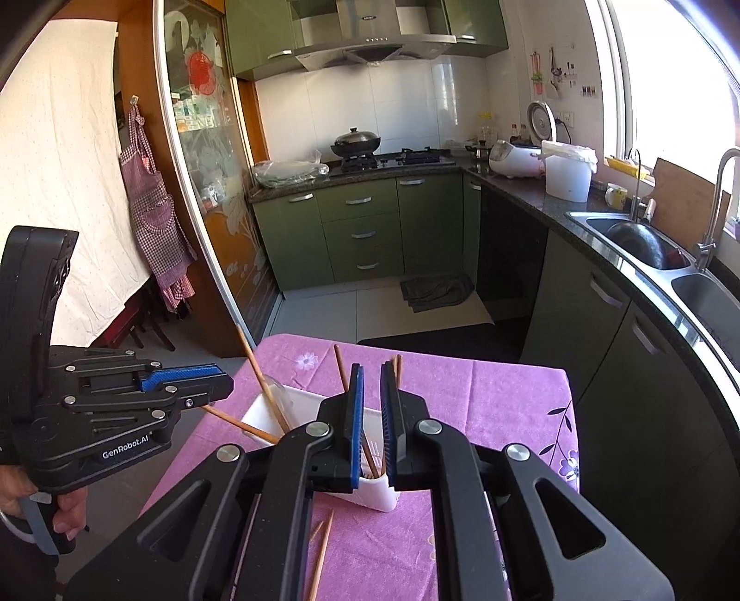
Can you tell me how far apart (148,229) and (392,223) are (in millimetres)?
1343

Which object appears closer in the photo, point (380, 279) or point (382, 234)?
point (382, 234)

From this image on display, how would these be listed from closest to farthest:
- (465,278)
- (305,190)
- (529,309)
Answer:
1. (529,309)
2. (305,190)
3. (465,278)

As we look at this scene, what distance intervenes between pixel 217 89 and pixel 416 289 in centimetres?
180.2

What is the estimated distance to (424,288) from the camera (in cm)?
188.9

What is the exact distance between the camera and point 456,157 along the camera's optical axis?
1.70 meters

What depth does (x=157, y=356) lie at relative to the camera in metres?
1.69

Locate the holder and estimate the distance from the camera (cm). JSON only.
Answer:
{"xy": [296, 407], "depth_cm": 26.3}

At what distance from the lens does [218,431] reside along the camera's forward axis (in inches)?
15.56

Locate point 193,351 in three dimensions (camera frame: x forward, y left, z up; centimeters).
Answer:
(168.5, 120.4, -32.1)

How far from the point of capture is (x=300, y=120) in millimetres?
1720

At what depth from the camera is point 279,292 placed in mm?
2005

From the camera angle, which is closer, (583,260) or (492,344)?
(583,260)

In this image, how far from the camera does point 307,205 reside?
1.59 m

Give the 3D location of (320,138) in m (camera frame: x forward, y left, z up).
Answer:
(1.810, 0.343, 1.217)

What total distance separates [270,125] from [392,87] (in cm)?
93.1

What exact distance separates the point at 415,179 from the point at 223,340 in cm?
144.1

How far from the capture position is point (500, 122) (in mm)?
1555
